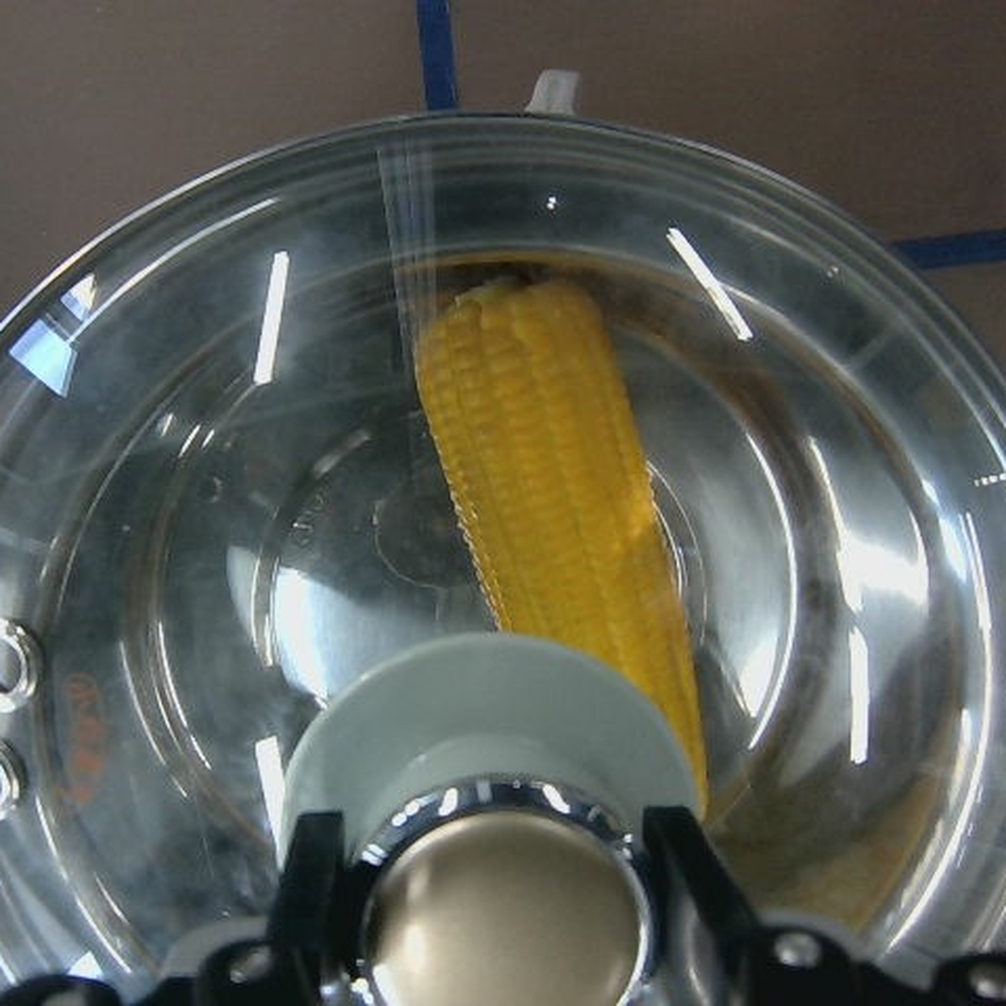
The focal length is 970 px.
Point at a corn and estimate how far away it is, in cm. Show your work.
Position in the image: (552, 483)
Edge pixels: (478, 577), (660, 521)
Span in the image = √((660 - 478)² + (577 - 521)²) = 190 px
Actual span ≈ 4.7 cm
Depth = focal length × actual span / span in the image = 970 × 4.7 / 190 = 24.0 cm
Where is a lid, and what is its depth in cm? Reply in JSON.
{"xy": [166, 527], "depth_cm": 25.6}
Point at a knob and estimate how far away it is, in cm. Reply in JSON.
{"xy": [510, 912], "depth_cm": 13.3}
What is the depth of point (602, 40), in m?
0.30
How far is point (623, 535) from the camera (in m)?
0.23
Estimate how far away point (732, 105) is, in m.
0.30
